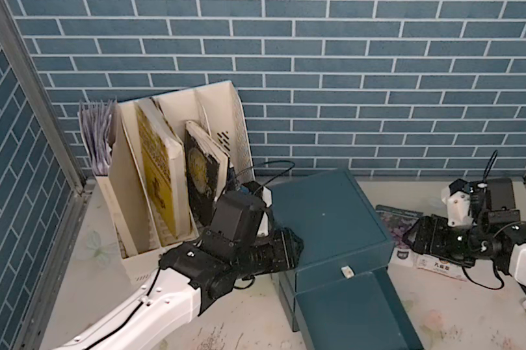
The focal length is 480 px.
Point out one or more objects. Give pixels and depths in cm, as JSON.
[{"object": "yellow cover book", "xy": [168, 174], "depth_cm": 95.7}, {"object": "dark sunflower cover book", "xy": [207, 162], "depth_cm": 100.3}, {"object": "purple striped folder", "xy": [97, 117], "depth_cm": 92.5}]
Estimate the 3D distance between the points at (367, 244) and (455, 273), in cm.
33.1
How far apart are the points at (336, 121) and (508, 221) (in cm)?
52.7
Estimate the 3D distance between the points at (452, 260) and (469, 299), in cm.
23.7
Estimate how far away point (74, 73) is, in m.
1.035
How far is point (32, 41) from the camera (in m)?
0.976
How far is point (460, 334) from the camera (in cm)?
96.7
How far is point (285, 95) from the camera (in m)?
1.085
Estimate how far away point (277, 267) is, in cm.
73.6
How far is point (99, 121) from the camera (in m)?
0.917
